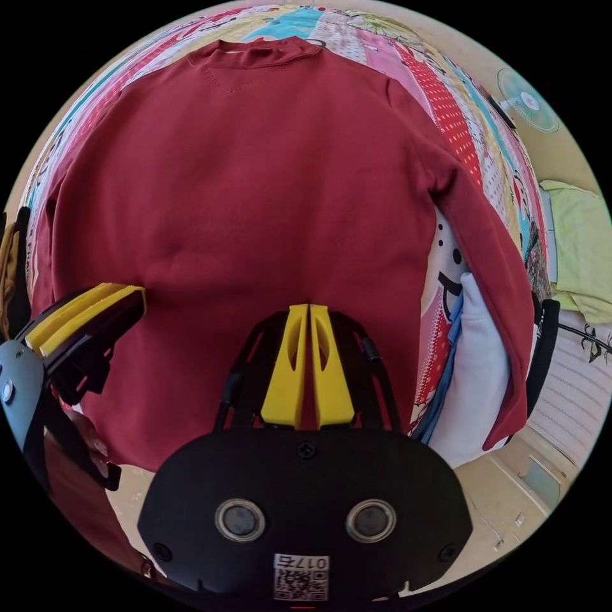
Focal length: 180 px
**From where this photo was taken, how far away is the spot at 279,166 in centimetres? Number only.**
11.0

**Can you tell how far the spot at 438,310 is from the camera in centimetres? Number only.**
16.5

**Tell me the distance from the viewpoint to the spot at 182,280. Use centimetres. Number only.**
11.3

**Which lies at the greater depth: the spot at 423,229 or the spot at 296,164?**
spot at 423,229

